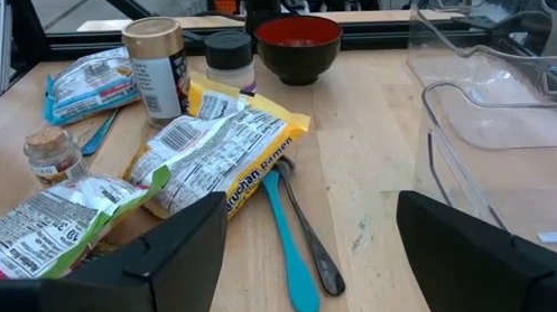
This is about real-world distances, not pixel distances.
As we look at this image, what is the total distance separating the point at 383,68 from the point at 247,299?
38.9 cm

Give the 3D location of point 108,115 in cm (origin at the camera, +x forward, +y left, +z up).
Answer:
(44.1, 21.0, 5.0)

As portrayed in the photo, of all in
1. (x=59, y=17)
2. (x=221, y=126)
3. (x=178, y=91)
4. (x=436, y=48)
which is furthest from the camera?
(x=59, y=17)

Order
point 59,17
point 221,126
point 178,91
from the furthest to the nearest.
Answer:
1. point 59,17
2. point 178,91
3. point 221,126

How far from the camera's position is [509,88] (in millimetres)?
331

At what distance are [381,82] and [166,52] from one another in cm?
28.5

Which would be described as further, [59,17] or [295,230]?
[59,17]

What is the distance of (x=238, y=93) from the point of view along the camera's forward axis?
34.3 centimetres

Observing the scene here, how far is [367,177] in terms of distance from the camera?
1.137 ft

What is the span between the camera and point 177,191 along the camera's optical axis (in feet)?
0.918

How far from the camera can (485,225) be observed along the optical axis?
0.081 m

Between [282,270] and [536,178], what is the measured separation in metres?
0.256

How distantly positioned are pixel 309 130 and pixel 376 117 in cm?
8.2

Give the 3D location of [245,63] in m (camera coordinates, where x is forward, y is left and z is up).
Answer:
(0.337, 0.031, 0.088)

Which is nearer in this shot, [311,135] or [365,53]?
[311,135]

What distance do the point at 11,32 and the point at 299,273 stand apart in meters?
0.560

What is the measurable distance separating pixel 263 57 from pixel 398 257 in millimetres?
298

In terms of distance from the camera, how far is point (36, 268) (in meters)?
0.197

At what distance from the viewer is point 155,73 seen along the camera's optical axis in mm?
367

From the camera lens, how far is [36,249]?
208 mm

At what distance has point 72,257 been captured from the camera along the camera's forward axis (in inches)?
8.09

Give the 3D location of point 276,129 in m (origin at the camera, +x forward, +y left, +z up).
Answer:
(0.313, 0.002, 0.024)

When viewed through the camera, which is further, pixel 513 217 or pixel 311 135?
pixel 311 135
